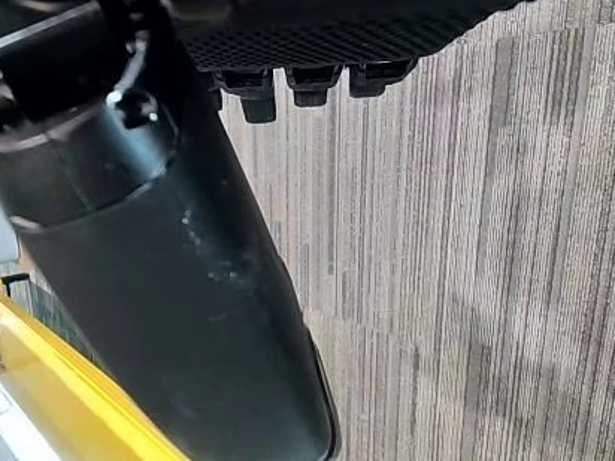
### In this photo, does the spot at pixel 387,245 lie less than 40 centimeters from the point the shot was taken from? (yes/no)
no

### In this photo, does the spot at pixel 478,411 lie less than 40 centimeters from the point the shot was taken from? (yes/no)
no

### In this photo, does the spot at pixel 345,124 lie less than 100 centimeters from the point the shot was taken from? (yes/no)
yes

